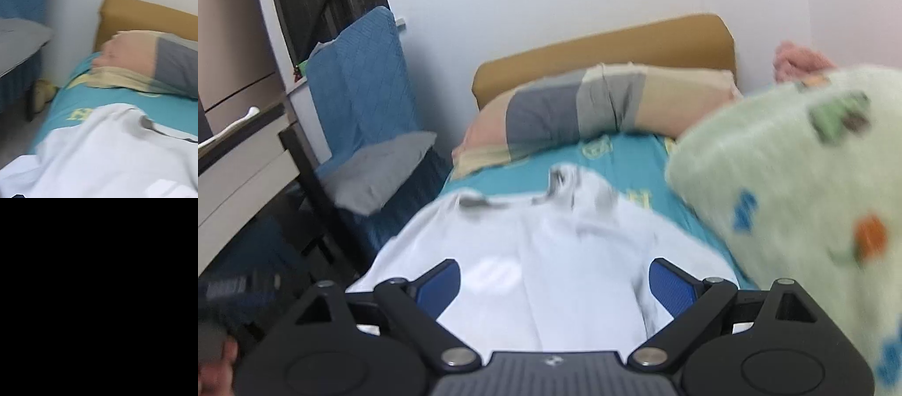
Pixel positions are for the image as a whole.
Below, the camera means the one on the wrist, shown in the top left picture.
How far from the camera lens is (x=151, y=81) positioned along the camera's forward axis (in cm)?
63.8

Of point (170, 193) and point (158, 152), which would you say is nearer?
point (170, 193)

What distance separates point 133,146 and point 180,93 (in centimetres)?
27.9

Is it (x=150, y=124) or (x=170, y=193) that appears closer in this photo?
(x=170, y=193)

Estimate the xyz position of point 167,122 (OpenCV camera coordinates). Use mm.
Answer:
(146, 49, 551)

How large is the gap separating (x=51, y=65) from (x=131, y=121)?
0.832 m

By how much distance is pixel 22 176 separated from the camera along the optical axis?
358 mm

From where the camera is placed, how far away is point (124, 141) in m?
0.445

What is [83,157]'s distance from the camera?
404mm

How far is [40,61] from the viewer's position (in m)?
1.011

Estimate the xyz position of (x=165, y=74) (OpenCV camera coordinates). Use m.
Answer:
(0.164, -0.064, 0.640)

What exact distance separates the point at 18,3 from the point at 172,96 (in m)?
0.639

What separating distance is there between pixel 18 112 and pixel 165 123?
80.7 centimetres

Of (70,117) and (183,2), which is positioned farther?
(183,2)

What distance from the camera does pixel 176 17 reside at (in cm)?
90.1

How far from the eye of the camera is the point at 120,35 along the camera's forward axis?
29.41 inches

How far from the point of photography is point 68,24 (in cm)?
112.0
